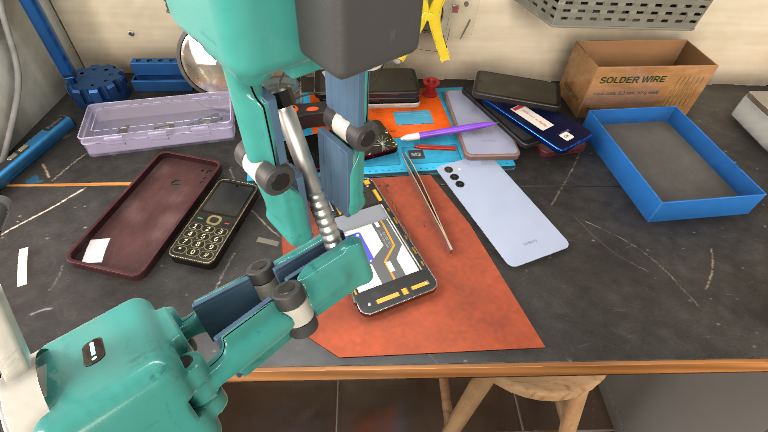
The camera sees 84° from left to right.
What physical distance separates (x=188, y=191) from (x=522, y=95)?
0.437 meters

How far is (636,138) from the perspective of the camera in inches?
22.22

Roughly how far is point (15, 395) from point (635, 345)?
42.2 cm

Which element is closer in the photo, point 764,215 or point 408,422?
point 764,215

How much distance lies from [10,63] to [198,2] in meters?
0.566

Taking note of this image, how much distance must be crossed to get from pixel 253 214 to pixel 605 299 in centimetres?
36.6

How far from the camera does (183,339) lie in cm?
17.8

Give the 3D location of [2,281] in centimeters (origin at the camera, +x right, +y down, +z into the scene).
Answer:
(-35.2, 6.0, 39.5)

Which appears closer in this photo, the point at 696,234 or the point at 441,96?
the point at 696,234

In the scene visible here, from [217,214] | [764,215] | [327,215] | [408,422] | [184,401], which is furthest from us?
[408,422]

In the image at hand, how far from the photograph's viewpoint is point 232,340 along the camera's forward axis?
7.27 inches

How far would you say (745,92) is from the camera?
0.676 m

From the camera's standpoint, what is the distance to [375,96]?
58.4 cm

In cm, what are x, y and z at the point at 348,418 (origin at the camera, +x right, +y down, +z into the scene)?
(-8.6, 49.3, 104.3)

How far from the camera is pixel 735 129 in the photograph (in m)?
0.607

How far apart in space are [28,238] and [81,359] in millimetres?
351

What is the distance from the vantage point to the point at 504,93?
0.577 metres

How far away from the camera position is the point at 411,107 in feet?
1.982

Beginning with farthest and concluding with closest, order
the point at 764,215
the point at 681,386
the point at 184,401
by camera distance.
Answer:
the point at 681,386, the point at 764,215, the point at 184,401

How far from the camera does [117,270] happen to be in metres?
0.396

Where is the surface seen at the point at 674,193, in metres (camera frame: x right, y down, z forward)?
(0.337, -0.026, 0.496)

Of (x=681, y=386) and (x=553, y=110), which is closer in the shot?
(x=553, y=110)

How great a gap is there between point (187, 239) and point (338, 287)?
26.6 cm
